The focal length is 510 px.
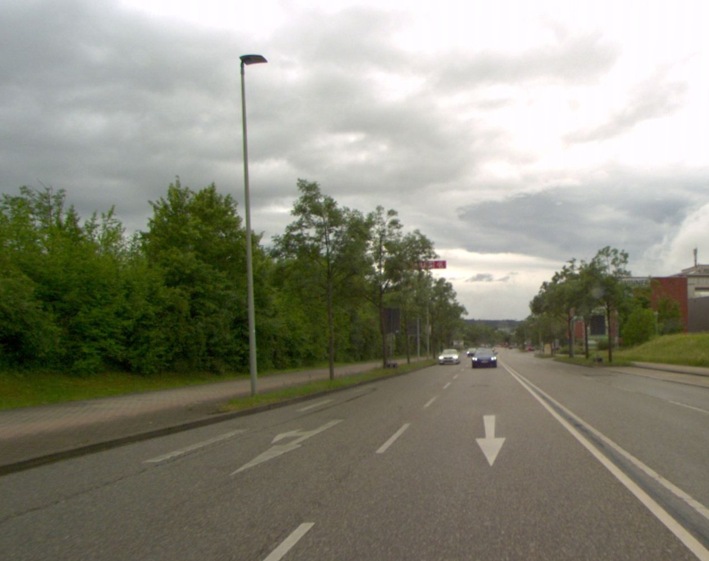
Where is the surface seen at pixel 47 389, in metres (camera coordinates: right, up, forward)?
(-9.31, -3.63, 18.96)

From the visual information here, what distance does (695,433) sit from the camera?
7843 mm

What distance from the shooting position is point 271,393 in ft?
57.2

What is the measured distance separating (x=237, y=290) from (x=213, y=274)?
15.1 ft

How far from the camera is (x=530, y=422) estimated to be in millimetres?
9810

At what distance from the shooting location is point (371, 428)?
10.7 m

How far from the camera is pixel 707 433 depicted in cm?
769

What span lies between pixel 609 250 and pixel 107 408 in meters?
33.9

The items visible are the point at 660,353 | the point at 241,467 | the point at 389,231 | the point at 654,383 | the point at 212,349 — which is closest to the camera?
the point at 241,467

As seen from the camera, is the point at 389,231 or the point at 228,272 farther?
the point at 389,231

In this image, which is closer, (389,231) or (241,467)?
(241,467)

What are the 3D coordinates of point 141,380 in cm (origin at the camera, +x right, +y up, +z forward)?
(-808, -417, 2301)

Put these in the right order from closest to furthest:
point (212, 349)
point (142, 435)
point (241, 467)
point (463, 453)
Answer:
point (463, 453), point (241, 467), point (142, 435), point (212, 349)

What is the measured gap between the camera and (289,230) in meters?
20.9

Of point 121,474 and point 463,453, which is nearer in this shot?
point 463,453

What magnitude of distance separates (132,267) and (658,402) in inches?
972

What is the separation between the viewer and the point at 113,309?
21.6 meters

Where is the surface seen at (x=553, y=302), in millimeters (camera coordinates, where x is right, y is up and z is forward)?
(19783, -1953, 47770)

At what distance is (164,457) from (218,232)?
2108cm

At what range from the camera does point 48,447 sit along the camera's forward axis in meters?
10.2

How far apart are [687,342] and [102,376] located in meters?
41.1

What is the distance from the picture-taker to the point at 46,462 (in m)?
8.95

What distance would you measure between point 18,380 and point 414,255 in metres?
17.0
